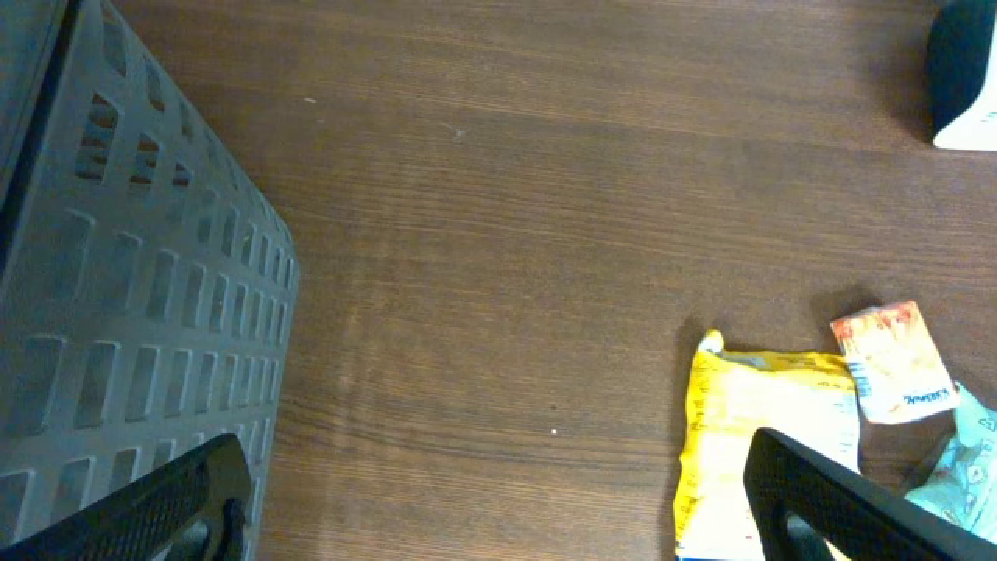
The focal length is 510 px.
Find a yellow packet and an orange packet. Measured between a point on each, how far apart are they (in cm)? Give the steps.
Yellow packet: pixel (781, 390), depth: about 34.4 cm
Orange packet: pixel (898, 371), depth: about 34.3 cm
Offset across the image: about 8.1 cm
Depth offset = 34.4 - 34.3 = 0.1 cm
Straight-line distance = sqrt(offset across the image^2 + depth offset^2) = sqrt(8.1^2 + 0.1^2) = 8.1 cm
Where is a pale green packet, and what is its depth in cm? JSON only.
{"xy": [957, 493], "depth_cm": 32.6}
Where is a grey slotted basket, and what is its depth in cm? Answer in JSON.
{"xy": [150, 271], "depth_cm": 19.1}
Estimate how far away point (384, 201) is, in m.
0.40
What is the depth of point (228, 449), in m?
0.09
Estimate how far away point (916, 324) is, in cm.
34.8
